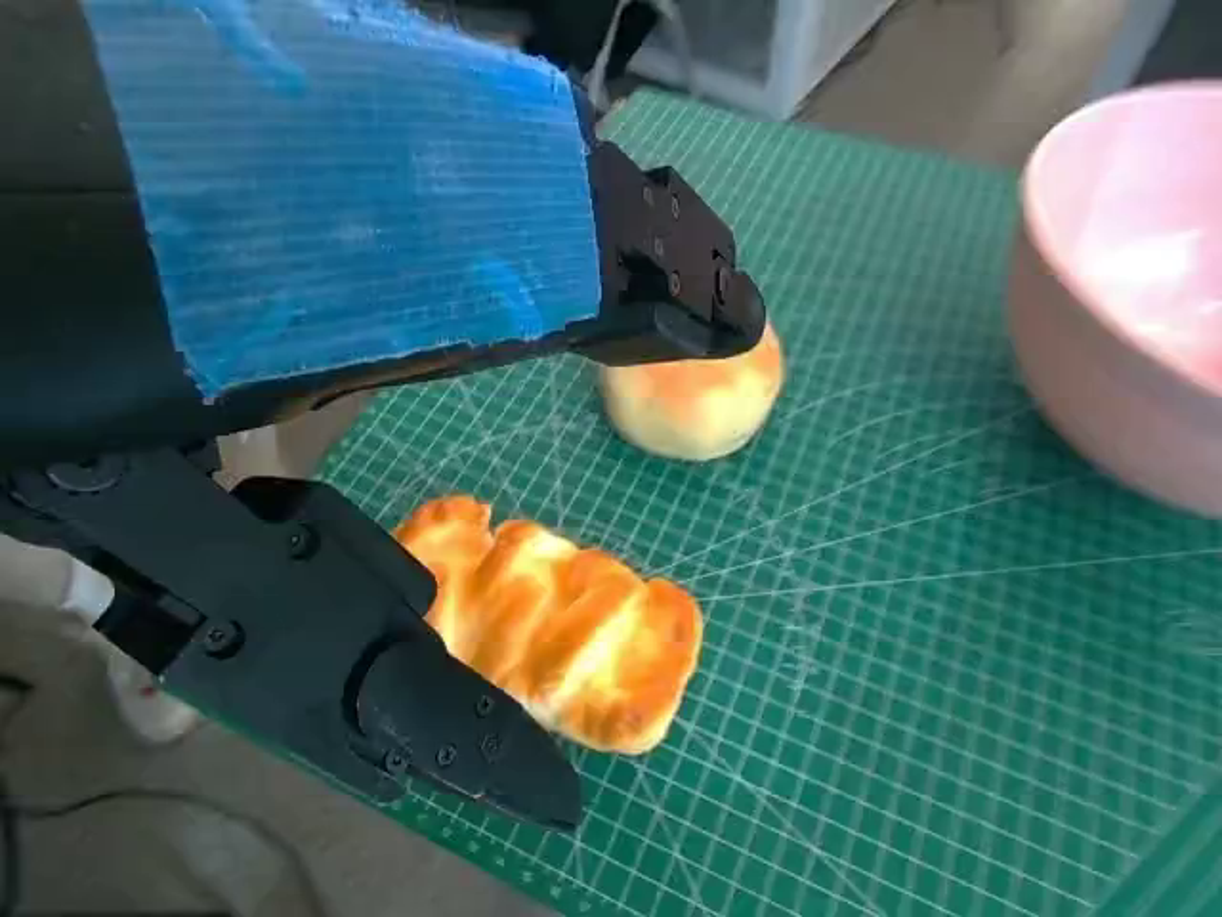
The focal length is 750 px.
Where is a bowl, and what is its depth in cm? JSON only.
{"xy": [1117, 253], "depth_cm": 34.2}
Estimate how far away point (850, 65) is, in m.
1.677
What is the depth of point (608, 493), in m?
0.311
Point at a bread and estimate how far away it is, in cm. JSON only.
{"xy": [690, 409], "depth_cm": 29.2}
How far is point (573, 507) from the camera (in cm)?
30.8
